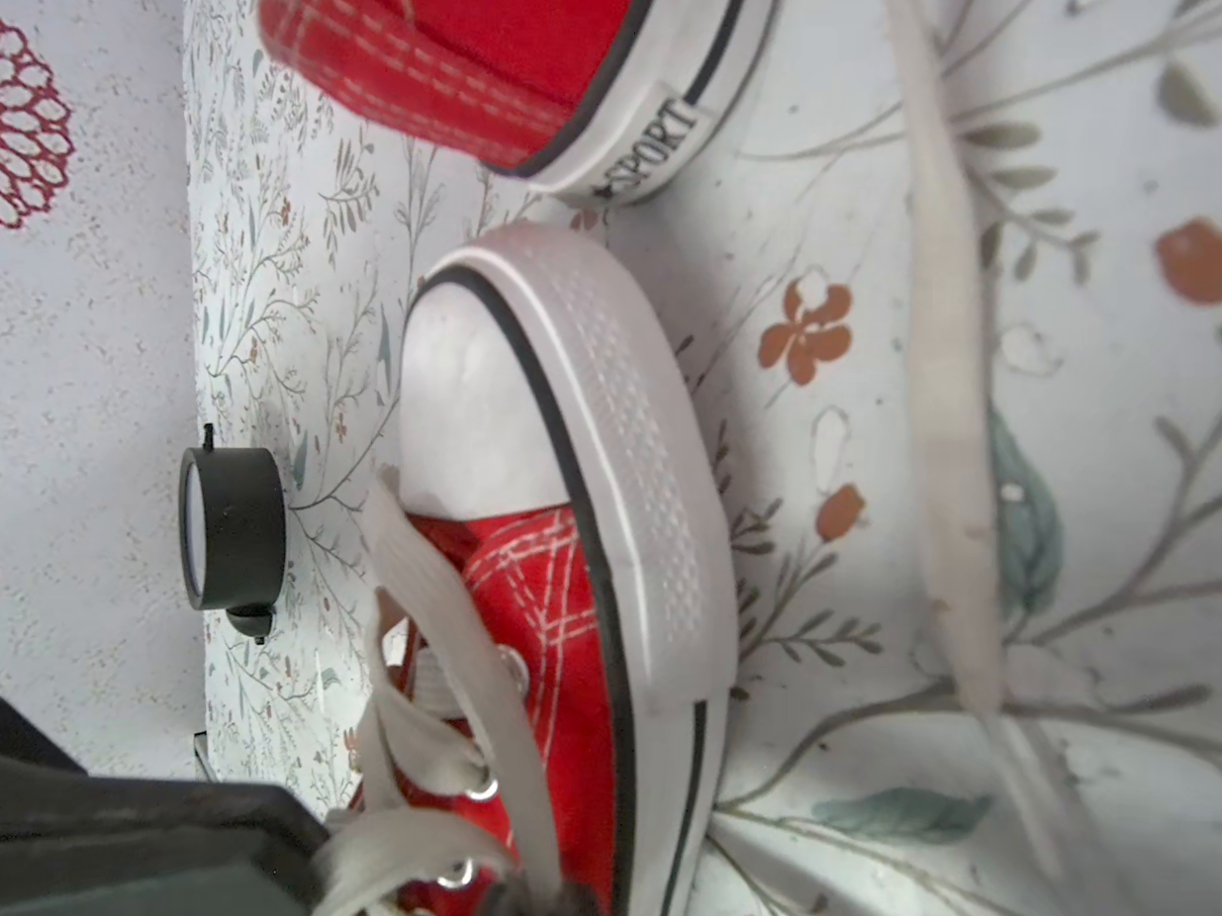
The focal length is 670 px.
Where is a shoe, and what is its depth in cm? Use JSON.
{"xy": [577, 74], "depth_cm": 10.6}
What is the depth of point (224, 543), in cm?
34.4
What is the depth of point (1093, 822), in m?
0.084
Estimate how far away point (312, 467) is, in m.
0.327
